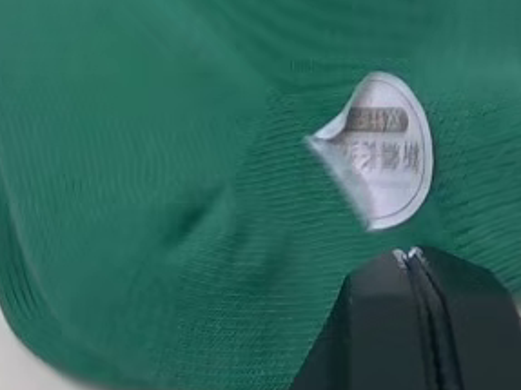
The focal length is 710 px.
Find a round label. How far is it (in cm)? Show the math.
Position in the image: (380, 149)
Opposite edges: (338, 182), (427, 120)
Span in the image = √((427 - 338)² + (182 - 120)²) = 108 px
True span ≈ 1.7 cm
Distance from the camera = focal length · true span / span in the image = 710 · 1.7 / 108 = 11.2 cm
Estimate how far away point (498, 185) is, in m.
0.107
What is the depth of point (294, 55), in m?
0.124
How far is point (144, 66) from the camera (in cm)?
12.7
